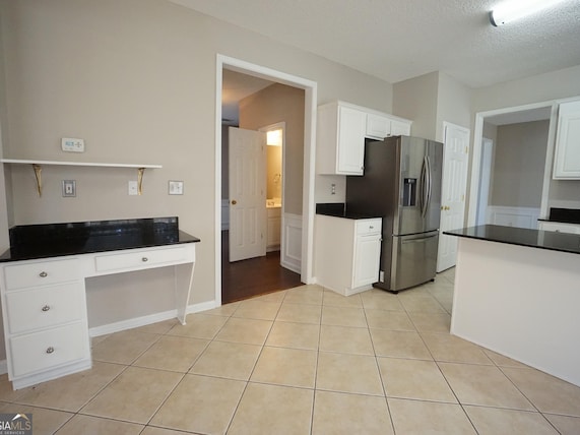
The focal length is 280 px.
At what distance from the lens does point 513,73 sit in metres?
3.72

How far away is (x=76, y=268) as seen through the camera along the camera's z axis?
5.96ft

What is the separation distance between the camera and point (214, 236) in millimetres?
2796

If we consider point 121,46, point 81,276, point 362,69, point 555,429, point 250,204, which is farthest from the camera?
point 250,204

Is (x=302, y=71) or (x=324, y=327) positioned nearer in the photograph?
(x=324, y=327)

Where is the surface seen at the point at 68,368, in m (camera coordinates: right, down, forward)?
(-1.44, 0.98, 1.86)

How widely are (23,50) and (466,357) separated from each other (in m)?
3.81

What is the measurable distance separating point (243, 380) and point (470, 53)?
3986 mm

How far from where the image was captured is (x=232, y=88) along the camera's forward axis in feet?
15.4

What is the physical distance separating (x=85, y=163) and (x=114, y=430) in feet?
5.45

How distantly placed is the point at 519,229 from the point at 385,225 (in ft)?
4.00

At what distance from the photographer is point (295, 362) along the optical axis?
2.02 m

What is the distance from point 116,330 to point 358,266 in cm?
239

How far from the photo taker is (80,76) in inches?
82.8

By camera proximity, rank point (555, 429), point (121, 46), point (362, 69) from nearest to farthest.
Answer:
point (555, 429) < point (121, 46) < point (362, 69)

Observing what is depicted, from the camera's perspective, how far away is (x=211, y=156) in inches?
107

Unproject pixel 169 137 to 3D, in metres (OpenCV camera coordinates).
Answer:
(-1.06, -0.70, 2.49)

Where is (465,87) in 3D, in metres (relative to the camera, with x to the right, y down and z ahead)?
(2.62, -1.93, 4.19)

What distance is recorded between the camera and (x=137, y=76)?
2.31 metres

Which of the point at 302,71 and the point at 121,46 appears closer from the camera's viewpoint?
the point at 121,46

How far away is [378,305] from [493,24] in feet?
9.46

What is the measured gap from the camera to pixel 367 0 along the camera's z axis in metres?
2.33

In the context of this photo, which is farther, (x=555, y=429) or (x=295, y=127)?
(x=295, y=127)
